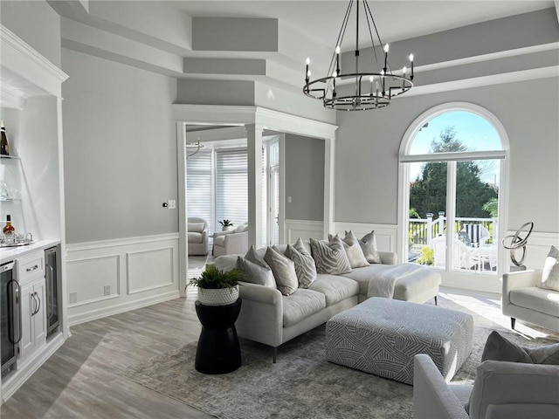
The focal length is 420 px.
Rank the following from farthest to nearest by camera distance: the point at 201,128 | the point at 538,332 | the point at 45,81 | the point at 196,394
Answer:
the point at 201,128 → the point at 538,332 → the point at 45,81 → the point at 196,394

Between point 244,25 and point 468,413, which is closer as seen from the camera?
point 468,413

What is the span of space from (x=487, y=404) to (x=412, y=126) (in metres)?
5.64

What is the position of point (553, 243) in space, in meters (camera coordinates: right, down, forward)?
(3.51, 0.44, 5.39)

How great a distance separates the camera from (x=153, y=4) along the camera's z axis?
4434 mm

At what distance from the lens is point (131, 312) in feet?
16.1

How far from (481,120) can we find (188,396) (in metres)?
5.39

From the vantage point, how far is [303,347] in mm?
3832

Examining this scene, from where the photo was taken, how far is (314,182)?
7.62 metres

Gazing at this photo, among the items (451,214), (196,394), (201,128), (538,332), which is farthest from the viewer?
(201,128)

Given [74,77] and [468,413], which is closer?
[468,413]

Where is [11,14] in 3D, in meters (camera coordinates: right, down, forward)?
(-1.89, -1.38, 2.97)

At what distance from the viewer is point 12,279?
3049mm

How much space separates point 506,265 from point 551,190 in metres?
1.16

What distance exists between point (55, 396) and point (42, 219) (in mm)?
1610

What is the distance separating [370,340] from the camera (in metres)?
3.25

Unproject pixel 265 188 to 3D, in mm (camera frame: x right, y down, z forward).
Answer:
(-280, -442, 8672)

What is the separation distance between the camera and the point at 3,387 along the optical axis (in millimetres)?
2879

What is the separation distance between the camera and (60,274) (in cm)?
384

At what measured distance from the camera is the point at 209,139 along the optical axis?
9.29 m

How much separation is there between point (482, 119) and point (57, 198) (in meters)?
5.54

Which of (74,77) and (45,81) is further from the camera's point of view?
(74,77)

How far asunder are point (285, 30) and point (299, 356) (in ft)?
12.3
